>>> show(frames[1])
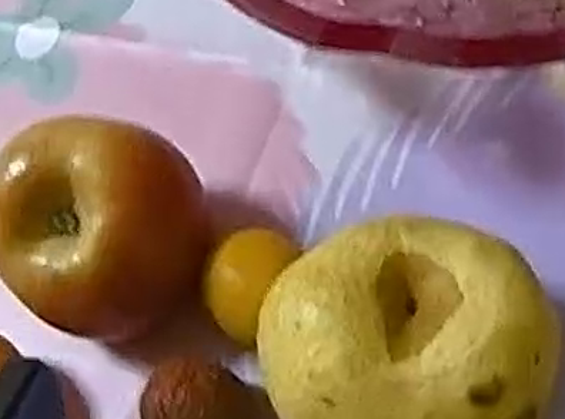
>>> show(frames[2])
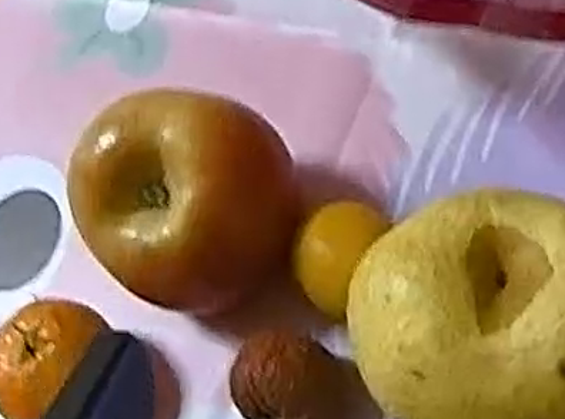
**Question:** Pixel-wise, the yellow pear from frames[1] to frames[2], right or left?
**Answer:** right

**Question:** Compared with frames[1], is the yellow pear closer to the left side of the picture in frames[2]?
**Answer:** no

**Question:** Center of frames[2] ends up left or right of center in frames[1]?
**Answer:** left

